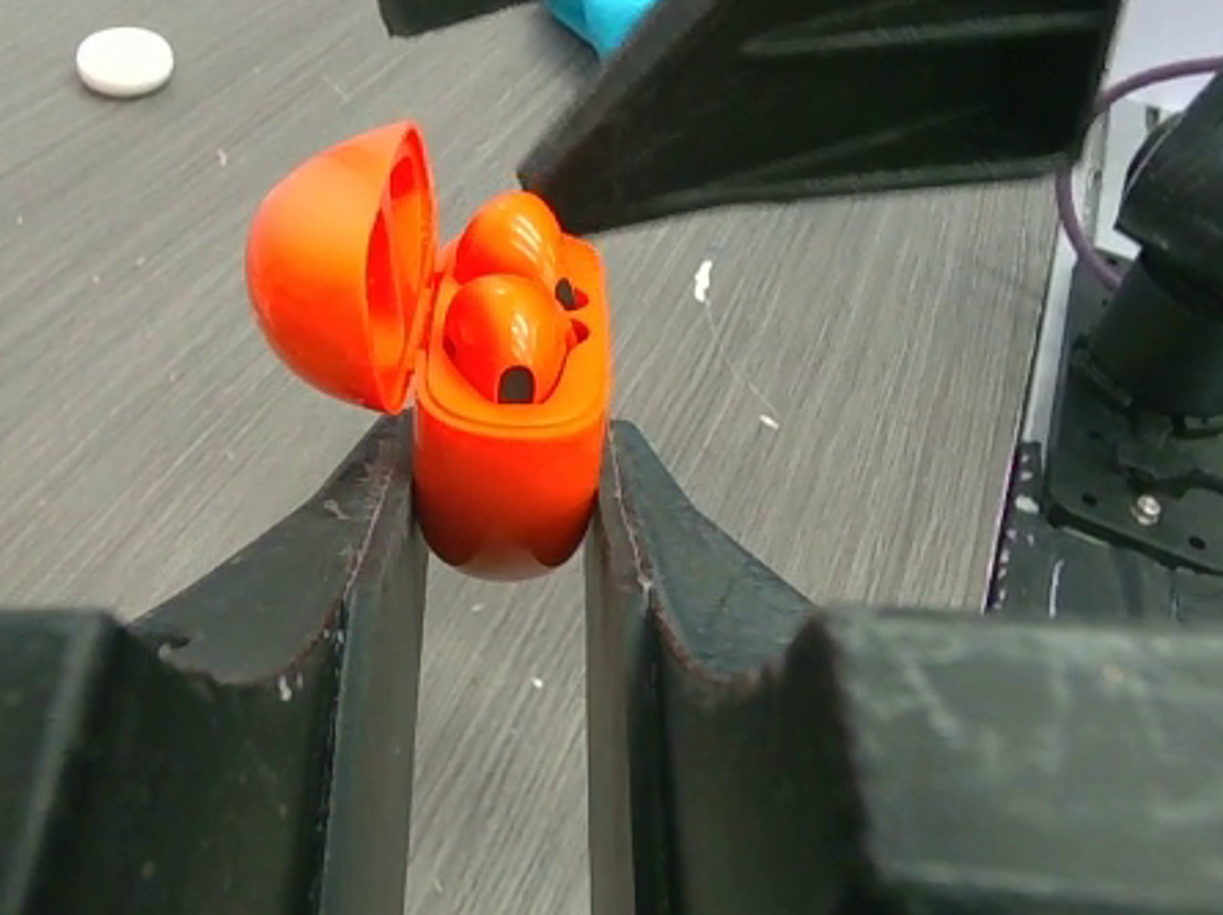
1. How wide must the gripper open to fit around the red earbud at [507, 331]?
0.013 m
2. Determine the distance from the red earbud at [507, 331] to the orange-red charging case at [350, 270].
0.017 m
